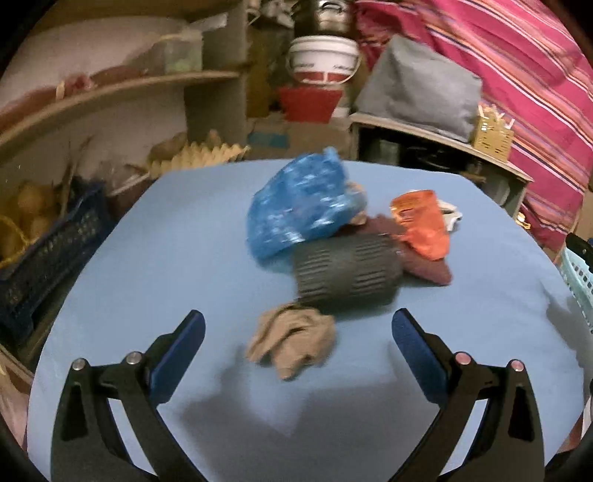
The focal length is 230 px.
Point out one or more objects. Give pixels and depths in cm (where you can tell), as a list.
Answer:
- crumpled brown paper (292, 339): 12.4 cm
- orange wrapper (423, 222): 17.7 cm
- dark crate (47, 252)
- blue plastic bag (300, 207): 16.1 cm
- dark red sheet (426, 263): 17.4 cm
- dark slotted cylinder (348, 270): 14.0 cm

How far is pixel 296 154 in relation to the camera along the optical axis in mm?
691

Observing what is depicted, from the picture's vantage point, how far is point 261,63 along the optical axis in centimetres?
68.4

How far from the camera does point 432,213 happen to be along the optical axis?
0.186 meters

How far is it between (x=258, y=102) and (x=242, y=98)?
0.169m

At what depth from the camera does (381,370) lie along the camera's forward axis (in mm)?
132

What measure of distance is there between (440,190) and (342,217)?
0.328m

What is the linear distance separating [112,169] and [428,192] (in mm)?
585

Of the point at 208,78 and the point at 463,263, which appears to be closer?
the point at 463,263

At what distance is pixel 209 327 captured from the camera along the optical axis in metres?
0.157

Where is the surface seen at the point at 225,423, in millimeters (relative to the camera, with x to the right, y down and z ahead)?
(-43, 110, 102)

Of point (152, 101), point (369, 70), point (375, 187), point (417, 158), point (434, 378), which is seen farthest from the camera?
point (369, 70)

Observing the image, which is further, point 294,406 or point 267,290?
point 267,290

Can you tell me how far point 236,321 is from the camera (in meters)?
0.164

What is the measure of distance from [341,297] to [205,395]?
0.110 metres

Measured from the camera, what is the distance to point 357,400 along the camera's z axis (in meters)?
0.116

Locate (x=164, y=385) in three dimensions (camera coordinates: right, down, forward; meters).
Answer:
(-0.048, 0.052, 0.061)

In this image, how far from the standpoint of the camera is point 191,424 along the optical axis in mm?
97
